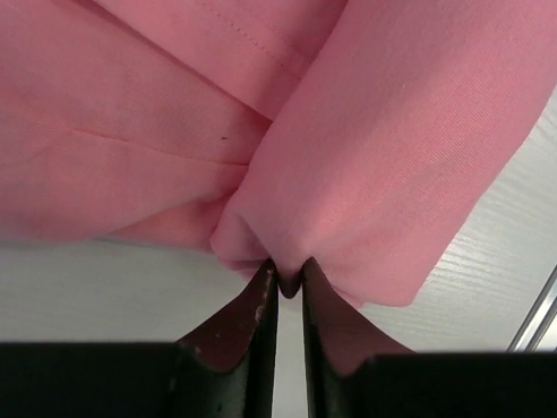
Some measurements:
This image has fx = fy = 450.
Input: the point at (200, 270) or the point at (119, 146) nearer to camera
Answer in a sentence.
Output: Between the point at (200, 270) and the point at (119, 146), the one that comes first in depth is the point at (119, 146).
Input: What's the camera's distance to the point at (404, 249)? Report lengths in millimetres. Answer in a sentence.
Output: From the viewpoint of this photo, the point at (404, 249) is 149 millimetres away.
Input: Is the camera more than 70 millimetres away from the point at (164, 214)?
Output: yes
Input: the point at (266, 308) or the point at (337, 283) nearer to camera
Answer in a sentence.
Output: Of the point at (266, 308) and the point at (337, 283), the lower depth value goes to the point at (266, 308).
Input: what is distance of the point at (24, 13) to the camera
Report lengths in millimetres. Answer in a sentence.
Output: The distance between the lens and the point at (24, 13) is 116 millimetres.
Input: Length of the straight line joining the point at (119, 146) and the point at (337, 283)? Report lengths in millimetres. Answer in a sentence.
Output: The direct distance between the point at (119, 146) and the point at (337, 283) works out to 81 millimetres.
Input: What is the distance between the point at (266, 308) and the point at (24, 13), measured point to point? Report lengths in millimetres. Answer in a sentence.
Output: distance from the point at (266, 308) to the point at (24, 13) is roughly 98 millimetres
